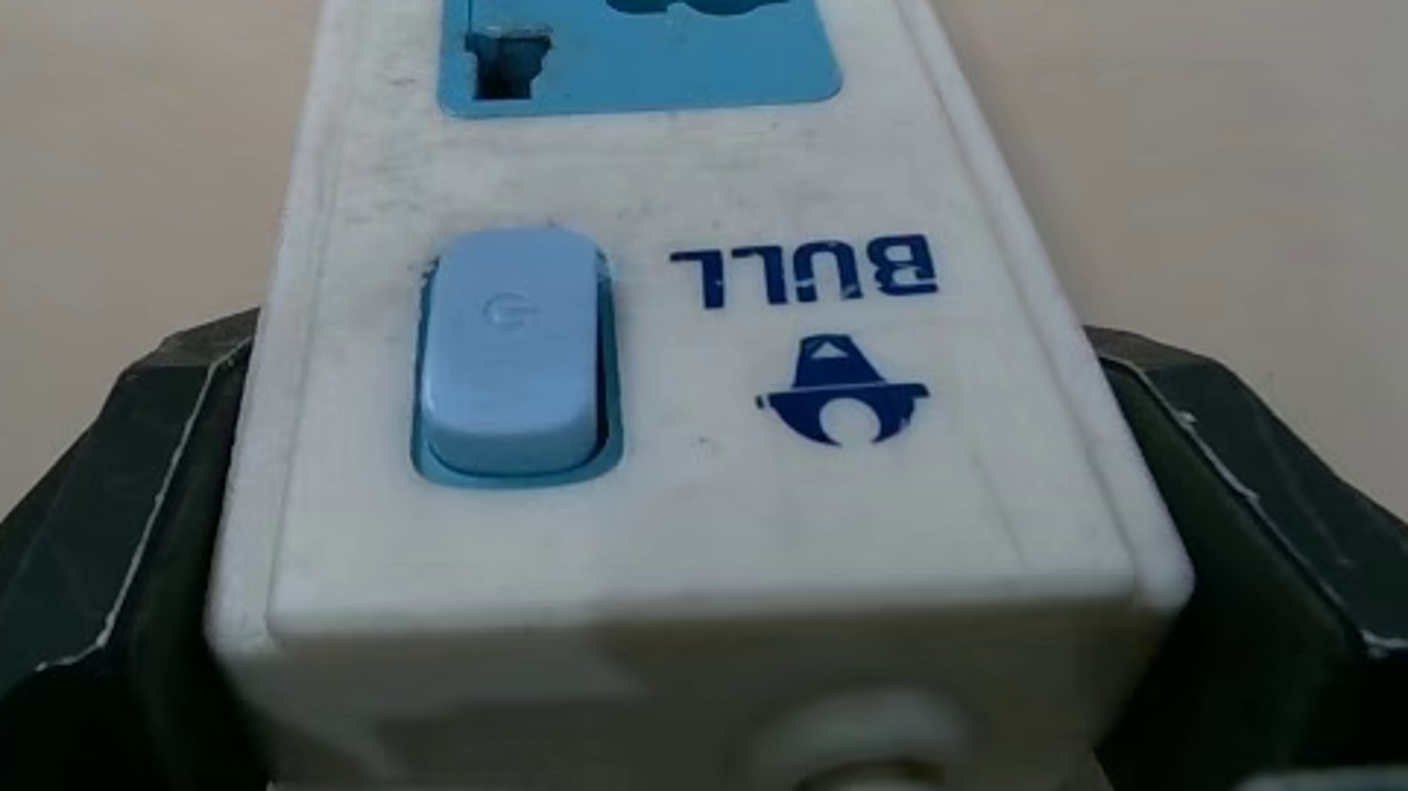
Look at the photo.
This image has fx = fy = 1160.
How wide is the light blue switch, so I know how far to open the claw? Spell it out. eleven millimetres
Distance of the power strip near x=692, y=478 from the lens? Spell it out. sixty-six millimetres
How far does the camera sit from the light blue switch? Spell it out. sixty-nine millimetres
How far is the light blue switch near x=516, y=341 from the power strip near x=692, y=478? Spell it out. thirteen millimetres
